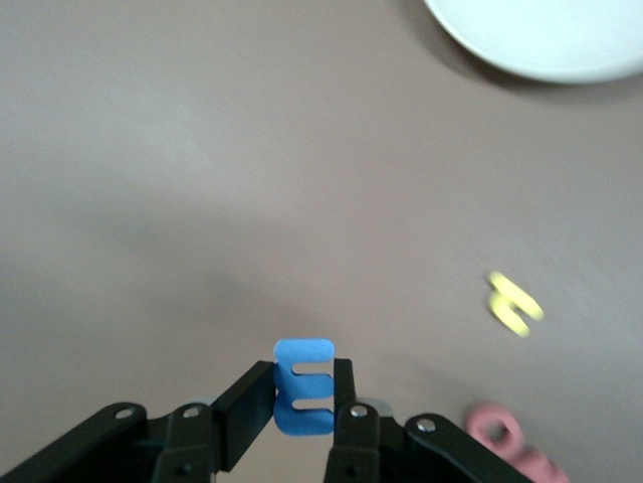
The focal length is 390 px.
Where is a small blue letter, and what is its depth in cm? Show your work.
Pixel: (303, 386)
Edges: (303, 338), (303, 435)
Span in the image = 435 − 338 = 97 px
Actual span ≈ 3.7 cm
Distance from the camera = focal length × actual span / span in the image = 390 × 3.7 / 97 = 14.9 cm
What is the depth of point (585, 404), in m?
0.253
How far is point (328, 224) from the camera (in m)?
0.278
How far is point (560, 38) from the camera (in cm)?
25.5
